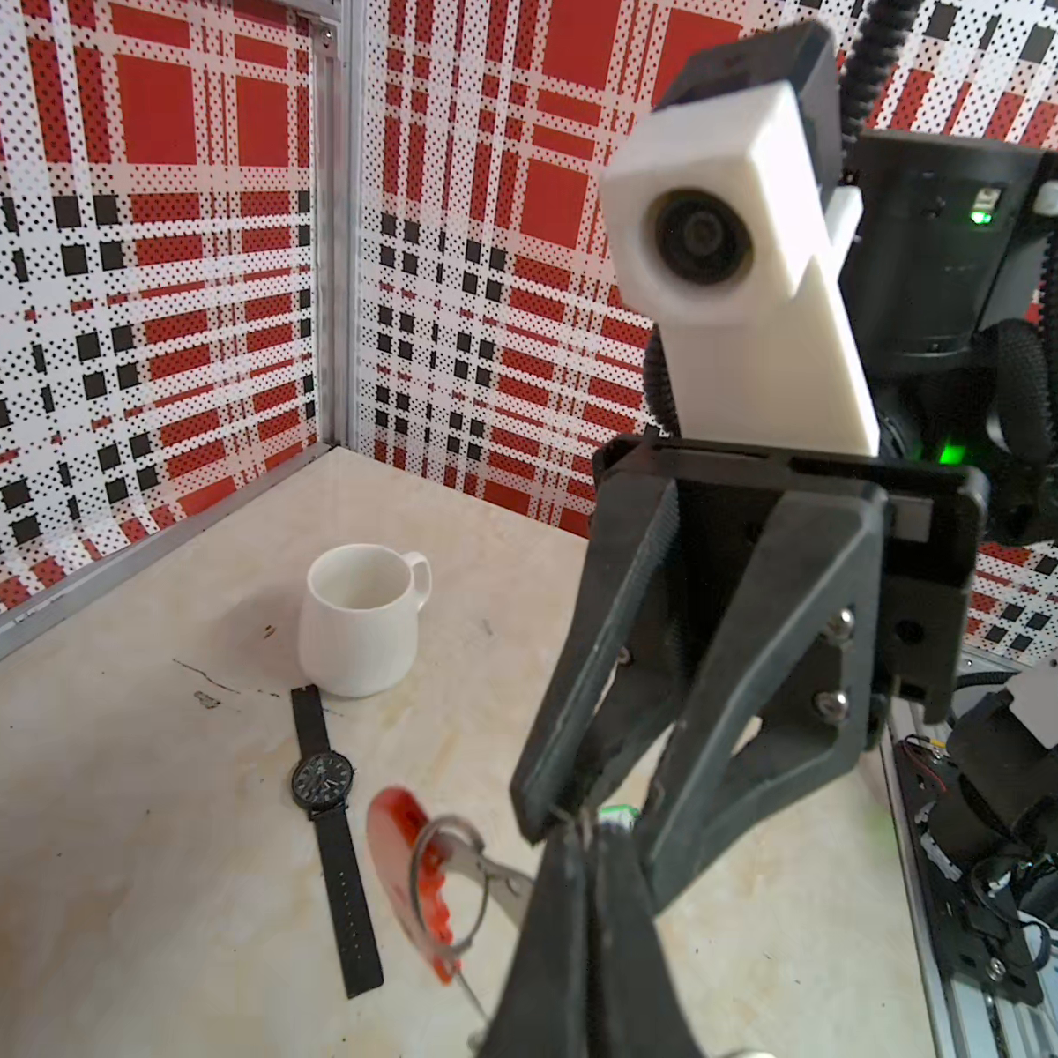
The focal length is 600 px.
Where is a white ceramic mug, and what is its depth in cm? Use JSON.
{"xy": [359, 631], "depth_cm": 45.1}
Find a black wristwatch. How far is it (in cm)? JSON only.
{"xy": [328, 787], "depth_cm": 41.7}
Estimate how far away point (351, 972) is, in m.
0.342
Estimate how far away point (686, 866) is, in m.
0.103
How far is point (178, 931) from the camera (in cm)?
34.0
